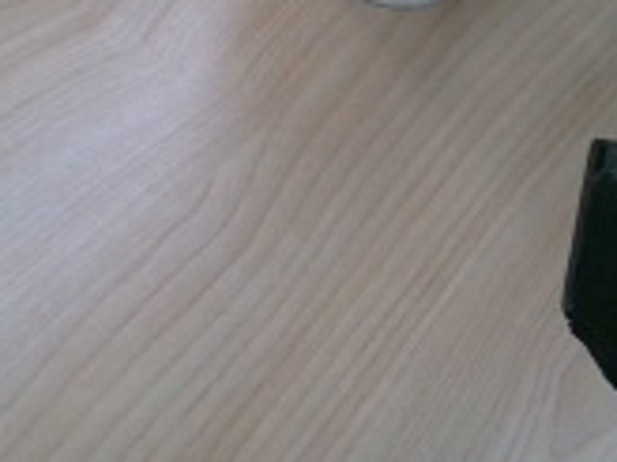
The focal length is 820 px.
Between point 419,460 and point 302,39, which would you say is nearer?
point 419,460

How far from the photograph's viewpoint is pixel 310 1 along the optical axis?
0.286 m

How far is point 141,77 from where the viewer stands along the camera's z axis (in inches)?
9.95

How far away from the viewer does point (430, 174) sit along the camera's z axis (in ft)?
0.912

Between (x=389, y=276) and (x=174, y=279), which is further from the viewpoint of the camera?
(x=389, y=276)

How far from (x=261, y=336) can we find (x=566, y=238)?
0.113 meters

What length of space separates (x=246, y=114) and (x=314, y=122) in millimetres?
23

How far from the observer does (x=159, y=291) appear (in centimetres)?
23.1

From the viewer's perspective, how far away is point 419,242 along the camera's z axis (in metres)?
0.267

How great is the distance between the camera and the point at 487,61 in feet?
0.998

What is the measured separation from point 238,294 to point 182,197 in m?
0.034

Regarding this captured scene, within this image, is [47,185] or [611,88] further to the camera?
[611,88]

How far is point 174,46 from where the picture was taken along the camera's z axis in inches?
10.28

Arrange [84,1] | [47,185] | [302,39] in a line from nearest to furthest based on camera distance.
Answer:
1. [47,185]
2. [84,1]
3. [302,39]

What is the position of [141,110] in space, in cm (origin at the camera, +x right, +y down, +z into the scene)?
(-5.2, -3.7, 24.8)

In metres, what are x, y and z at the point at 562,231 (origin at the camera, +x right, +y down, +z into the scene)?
(0.082, -0.001, 0.288)

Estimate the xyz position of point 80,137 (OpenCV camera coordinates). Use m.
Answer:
(-0.069, -0.028, 0.238)

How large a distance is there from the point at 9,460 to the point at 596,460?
0.170m

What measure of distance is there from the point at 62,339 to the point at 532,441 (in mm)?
140

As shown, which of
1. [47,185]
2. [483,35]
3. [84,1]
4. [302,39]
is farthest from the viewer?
[483,35]

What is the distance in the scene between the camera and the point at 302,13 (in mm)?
283

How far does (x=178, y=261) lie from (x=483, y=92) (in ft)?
0.426

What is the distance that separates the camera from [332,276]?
0.253m
